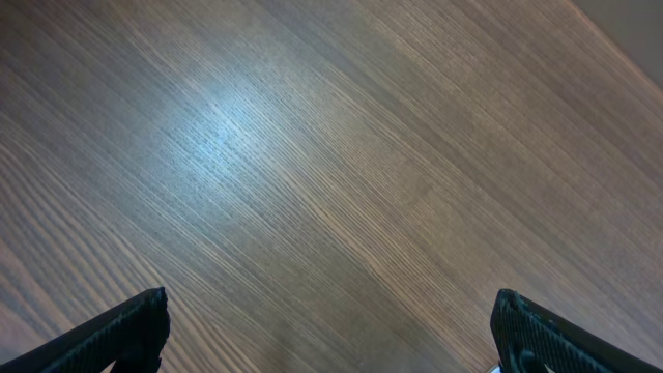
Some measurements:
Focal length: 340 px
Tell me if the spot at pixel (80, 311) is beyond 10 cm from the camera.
Yes
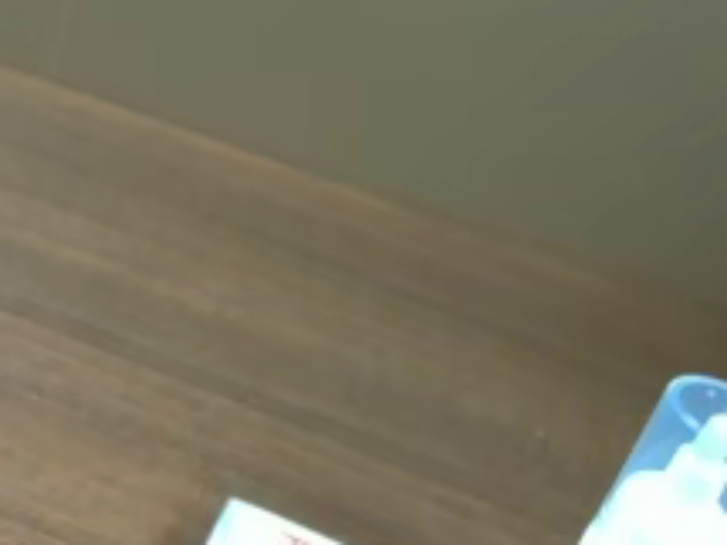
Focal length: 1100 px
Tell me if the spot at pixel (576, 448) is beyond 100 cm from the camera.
No
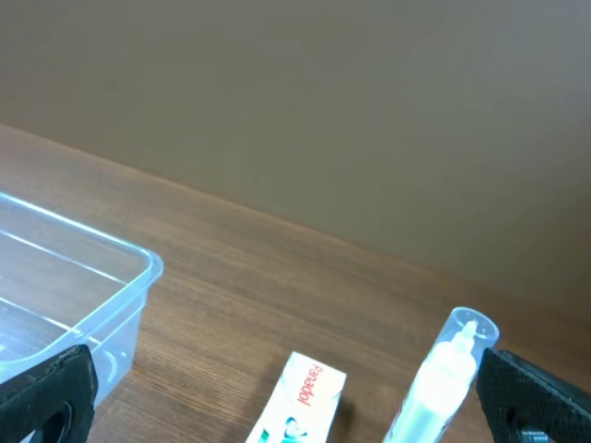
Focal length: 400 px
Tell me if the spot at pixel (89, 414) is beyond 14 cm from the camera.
No
